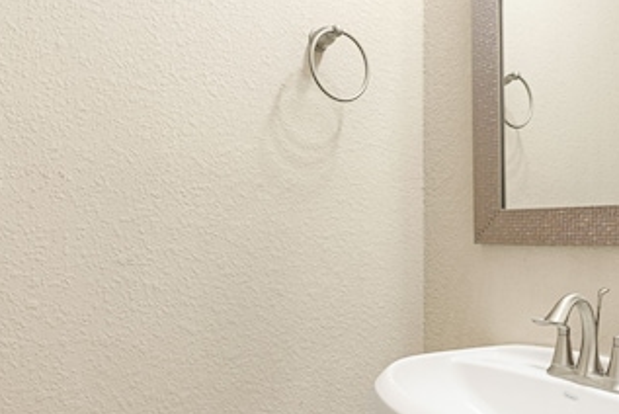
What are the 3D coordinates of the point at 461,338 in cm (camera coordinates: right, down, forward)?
(35, 30, 116)

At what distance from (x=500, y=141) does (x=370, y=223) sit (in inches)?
12.9

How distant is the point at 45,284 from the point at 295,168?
49cm

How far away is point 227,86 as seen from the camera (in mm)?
1008

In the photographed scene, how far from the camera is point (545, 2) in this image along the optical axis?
1040 mm

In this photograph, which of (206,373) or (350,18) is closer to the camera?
(206,373)

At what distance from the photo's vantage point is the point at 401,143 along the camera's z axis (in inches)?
48.6

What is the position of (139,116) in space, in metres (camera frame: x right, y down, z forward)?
(-0.28, -0.15, 0.92)

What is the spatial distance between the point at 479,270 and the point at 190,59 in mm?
720

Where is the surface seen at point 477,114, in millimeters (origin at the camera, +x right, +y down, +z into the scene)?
(362, -197, 1116)

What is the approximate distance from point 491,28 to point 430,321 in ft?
2.20

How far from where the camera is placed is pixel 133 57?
3.02 feet

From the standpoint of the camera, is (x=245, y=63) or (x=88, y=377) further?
(x=245, y=63)

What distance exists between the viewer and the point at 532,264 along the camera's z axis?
3.33 ft

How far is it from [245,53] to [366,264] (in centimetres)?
51

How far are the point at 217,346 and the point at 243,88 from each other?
19.0 inches

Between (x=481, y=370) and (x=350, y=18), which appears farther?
(x=350, y=18)

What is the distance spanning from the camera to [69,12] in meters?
0.87

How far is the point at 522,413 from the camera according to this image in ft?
2.86

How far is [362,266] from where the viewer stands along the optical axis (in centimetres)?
116

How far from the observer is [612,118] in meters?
0.94
